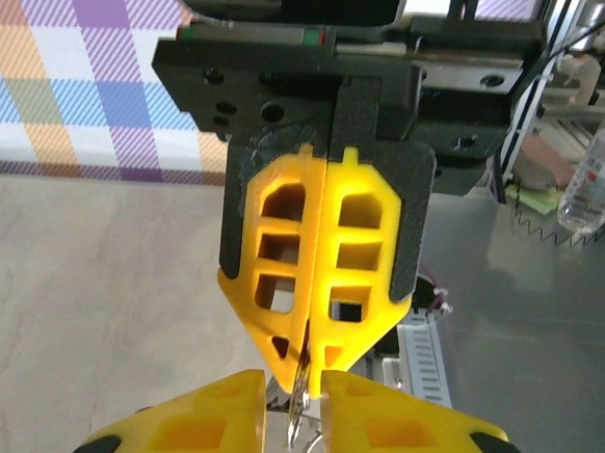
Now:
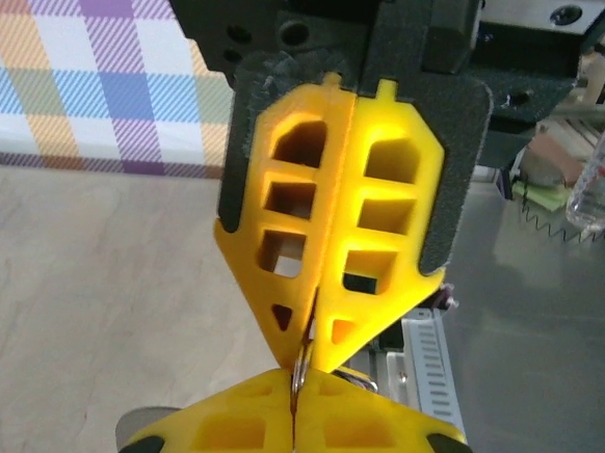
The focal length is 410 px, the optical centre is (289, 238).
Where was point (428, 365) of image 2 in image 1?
[423, 370]
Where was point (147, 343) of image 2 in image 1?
[148, 352]
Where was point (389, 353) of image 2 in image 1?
[385, 359]
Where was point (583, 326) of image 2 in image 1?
[574, 329]
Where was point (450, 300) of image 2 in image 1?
[444, 305]
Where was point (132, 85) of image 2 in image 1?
[129, 94]
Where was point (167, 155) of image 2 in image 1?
[165, 162]
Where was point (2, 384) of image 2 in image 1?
[8, 396]
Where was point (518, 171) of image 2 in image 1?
[510, 175]
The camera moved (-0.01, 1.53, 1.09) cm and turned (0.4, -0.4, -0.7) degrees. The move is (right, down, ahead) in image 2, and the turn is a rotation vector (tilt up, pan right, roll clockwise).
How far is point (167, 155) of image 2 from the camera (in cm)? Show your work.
Same point in image 1: (165, 162)
Lens distortion: small
Without the rotation = (165, 162) rotated by (-0.4, 0.4, 0.7) degrees = (169, 164)
Shift in y = 164 - 155 = 9 px, too small to triangulate
Depth ≈ 81.7 cm
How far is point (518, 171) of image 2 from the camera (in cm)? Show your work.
Same point in image 1: (510, 175)
Lens distortion: small
Without the rotation = (510, 175) rotated by (-0.4, 0.4, 0.7) degrees = (514, 180)
Shift in y = 180 - 171 = 9 px, too small to triangulate
Depth ≈ 72.0 cm
